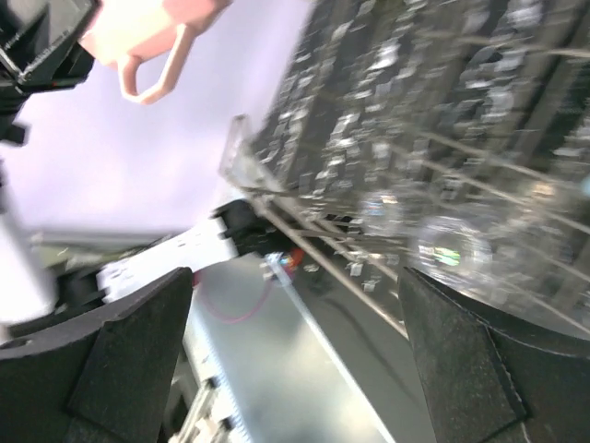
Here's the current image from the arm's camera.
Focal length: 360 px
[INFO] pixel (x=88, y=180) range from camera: 29.2 in
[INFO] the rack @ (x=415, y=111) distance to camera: 19.2 in
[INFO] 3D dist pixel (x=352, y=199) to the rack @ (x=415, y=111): 6.2 in
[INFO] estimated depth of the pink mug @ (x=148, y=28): 10.7 in
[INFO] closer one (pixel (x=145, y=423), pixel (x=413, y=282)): pixel (x=145, y=423)
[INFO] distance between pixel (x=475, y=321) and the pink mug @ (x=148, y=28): 11.8 in
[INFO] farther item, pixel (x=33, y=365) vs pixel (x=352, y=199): pixel (x=352, y=199)
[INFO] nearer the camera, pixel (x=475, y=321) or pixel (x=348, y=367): pixel (x=475, y=321)
